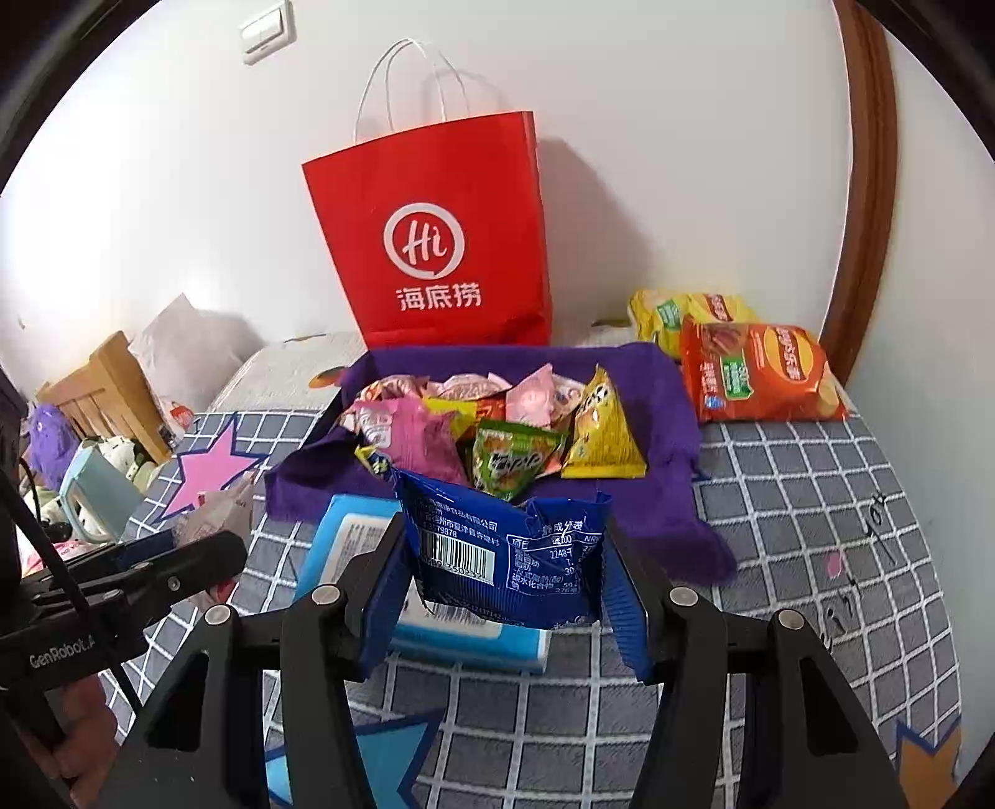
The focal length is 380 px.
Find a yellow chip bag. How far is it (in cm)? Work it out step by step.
Location: (602, 450)
Edge pixels: (602, 368), (603, 477)
Span in pixels = √((603 − 602)² + (477 − 368)²) = 109 px
Real span ≈ 8.3 cm
Distance from the camera = focal length × real span ÷ span in pixels = 380 × 8.3 ÷ 109 = 28.9 cm
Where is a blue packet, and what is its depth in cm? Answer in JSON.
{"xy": [527, 565], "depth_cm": 9.8}
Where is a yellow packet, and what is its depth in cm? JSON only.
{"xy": [464, 411], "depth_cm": 31.3}
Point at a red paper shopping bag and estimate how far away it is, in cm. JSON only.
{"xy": [430, 217], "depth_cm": 31.7}
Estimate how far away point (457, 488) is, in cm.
9.7
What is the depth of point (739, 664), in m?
0.060
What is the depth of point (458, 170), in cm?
28.2
